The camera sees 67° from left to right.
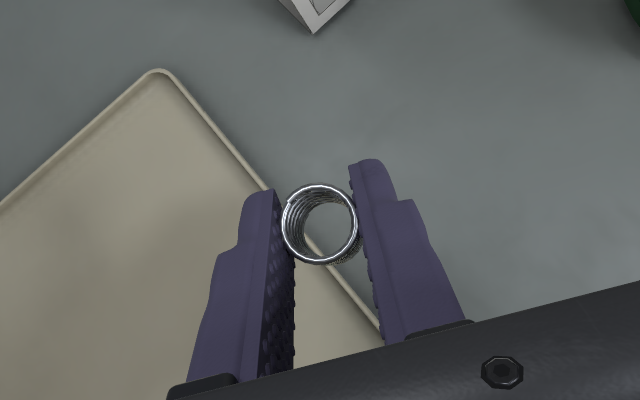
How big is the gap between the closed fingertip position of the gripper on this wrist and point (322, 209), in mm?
143

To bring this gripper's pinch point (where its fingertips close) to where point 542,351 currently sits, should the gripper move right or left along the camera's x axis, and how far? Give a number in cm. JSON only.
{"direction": "right", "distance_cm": 2.6}

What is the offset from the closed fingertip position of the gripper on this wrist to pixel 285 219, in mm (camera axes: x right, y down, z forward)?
(-10, 5, -16)

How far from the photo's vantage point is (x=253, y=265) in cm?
11.5

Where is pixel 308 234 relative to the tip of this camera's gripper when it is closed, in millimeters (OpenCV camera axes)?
(-7, 20, 142)

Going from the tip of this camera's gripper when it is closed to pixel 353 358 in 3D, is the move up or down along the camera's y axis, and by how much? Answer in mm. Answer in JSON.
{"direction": "down", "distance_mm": 20}

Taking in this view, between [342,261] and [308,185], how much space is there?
2.9cm

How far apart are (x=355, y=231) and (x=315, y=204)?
0.028 meters

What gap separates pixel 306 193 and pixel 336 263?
0.024 meters

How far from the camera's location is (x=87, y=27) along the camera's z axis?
0.339 meters

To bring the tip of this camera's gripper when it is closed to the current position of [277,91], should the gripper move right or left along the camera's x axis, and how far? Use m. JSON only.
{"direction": "left", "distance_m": 0.027}

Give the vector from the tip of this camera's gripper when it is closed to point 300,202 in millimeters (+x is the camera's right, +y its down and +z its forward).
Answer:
(-6, 0, -11)

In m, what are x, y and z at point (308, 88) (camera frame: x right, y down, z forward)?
(-0.007, -0.070, 0.307)

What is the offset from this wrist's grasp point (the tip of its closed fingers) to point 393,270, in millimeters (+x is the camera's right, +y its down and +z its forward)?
(15, 13, -56)

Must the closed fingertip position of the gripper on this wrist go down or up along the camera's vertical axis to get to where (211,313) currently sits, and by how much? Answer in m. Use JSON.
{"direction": "down", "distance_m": 0.023}

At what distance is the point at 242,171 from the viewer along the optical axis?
0.302m

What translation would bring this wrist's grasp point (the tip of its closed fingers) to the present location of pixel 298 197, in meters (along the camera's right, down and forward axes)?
(-0.006, -0.002, -0.017)

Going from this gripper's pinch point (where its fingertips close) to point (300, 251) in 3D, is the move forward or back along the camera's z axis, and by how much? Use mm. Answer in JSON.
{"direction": "back", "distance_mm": 18}

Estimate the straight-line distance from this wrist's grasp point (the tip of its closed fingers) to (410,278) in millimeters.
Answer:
63

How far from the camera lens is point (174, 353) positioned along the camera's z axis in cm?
29.4
